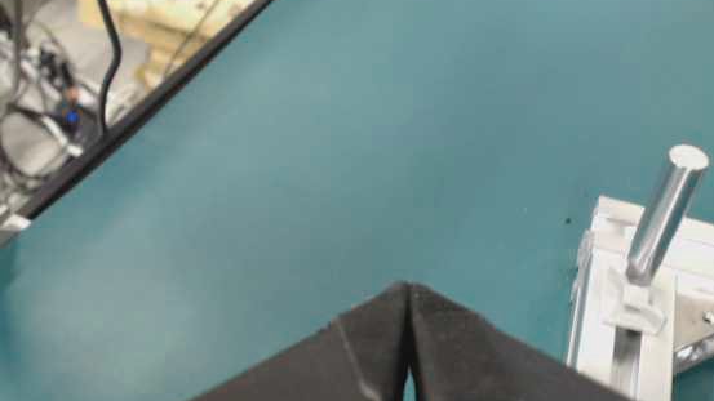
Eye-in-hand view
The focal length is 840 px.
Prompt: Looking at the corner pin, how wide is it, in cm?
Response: I'd say 1.1 cm.

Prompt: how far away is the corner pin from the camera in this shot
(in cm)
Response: 25.4 cm.

